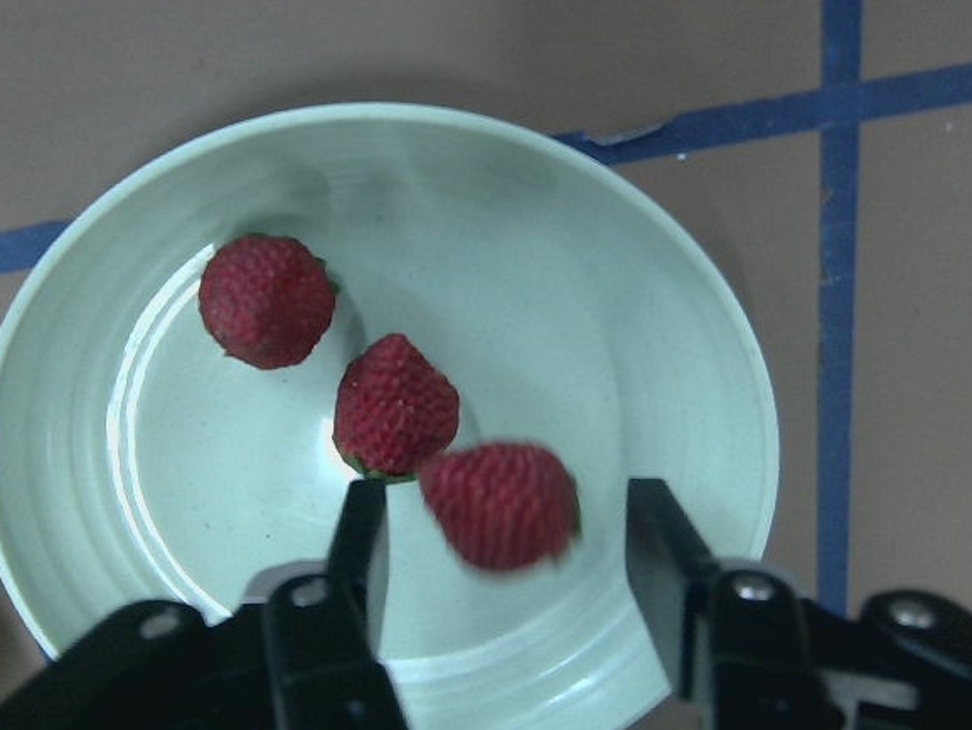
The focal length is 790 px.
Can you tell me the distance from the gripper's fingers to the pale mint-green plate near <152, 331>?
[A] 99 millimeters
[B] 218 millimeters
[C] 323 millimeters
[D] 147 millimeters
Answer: [A]
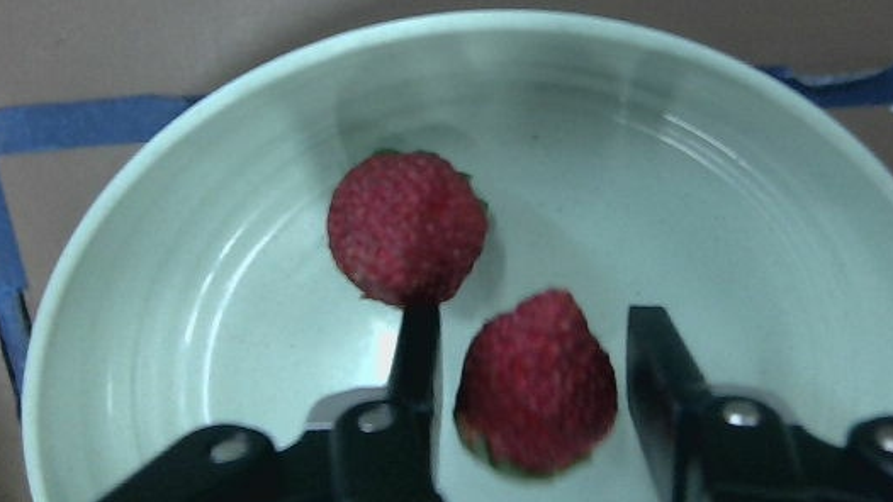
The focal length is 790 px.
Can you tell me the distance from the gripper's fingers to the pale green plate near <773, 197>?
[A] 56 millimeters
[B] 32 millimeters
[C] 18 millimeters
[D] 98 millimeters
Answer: [A]
